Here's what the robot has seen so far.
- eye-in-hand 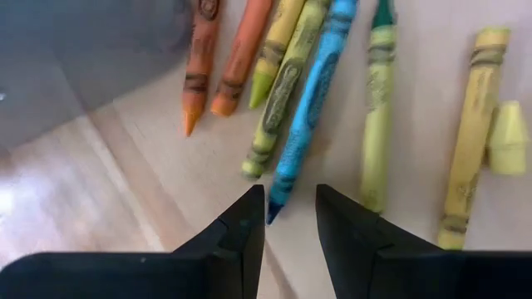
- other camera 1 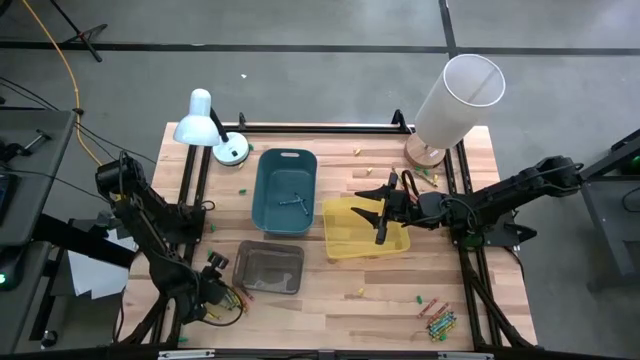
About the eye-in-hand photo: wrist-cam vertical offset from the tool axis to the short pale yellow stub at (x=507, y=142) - up 26 mm
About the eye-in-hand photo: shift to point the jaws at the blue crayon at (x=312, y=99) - right 6 mm and up 40 mm
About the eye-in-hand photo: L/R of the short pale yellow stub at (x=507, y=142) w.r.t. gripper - right
